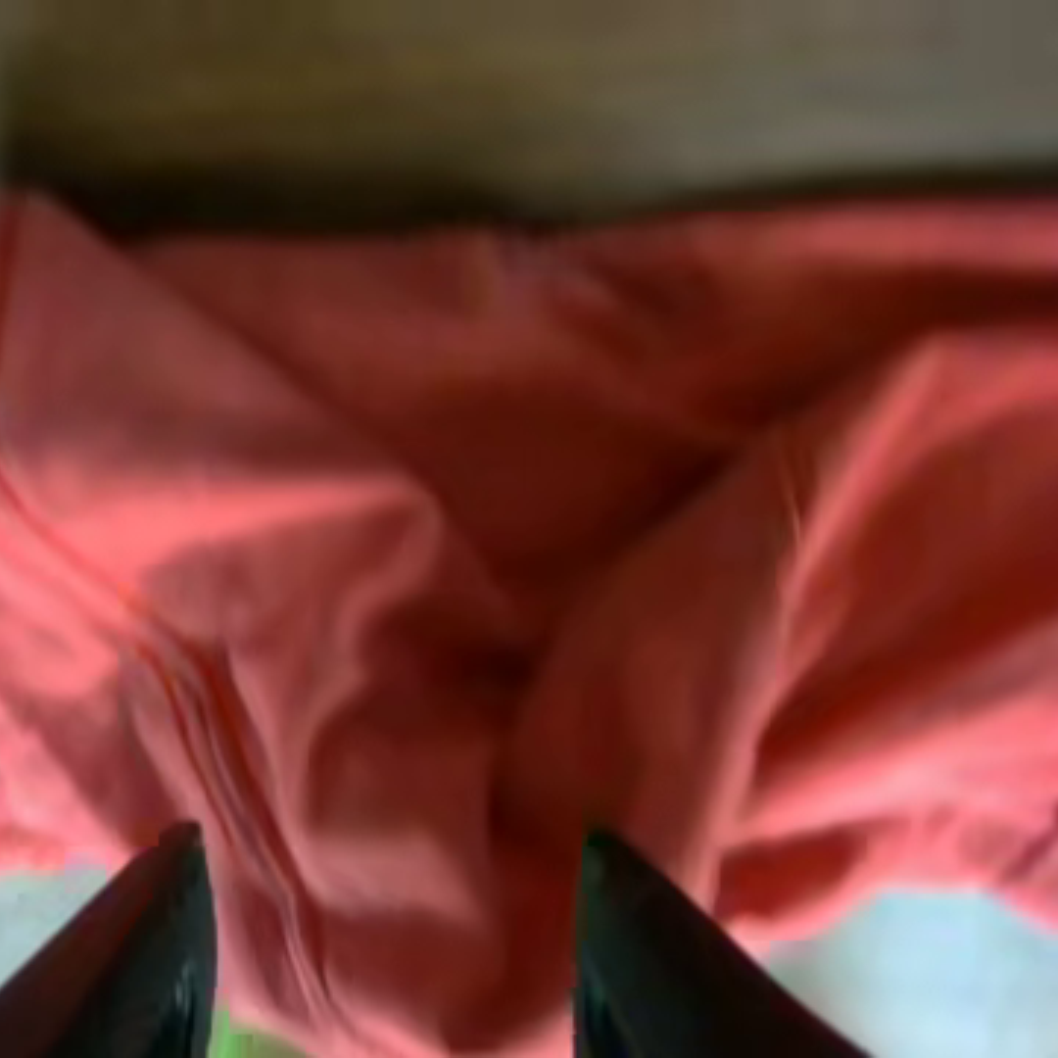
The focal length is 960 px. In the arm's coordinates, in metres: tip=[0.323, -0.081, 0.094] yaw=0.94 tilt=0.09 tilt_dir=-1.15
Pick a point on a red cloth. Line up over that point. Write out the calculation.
Red cloth: at (742, 533)
Spot straight below the gripper: (409, 566)
Offset right in the picture ≈ 0.050 m
Offset up in the picture ≈ 0.002 m
Picture right, in the arm's axes = (cos(yaw), sin(yaw)) = (cos(0.94), sin(0.94)) = (0.590, 0.808)
Picture up, in the arm's axes = (-sin(yaw), cos(yaw)) = (-0.808, 0.590)
Move = offset right × picture right + offset up × picture up = 0.050 × (0.590, 0.808) + 0.002 × (-0.808, 0.590) = (0.028, 0.042) m
Goal = tip + move = (0.323, -0.081) + (0.028, 0.042) = (0.351, -0.039) m
Distance to move = √(0.028² + 0.042²) = 0.050 m
Lined up before the move (within 0.02 m)? 0.050 ≥ 0.02, so no
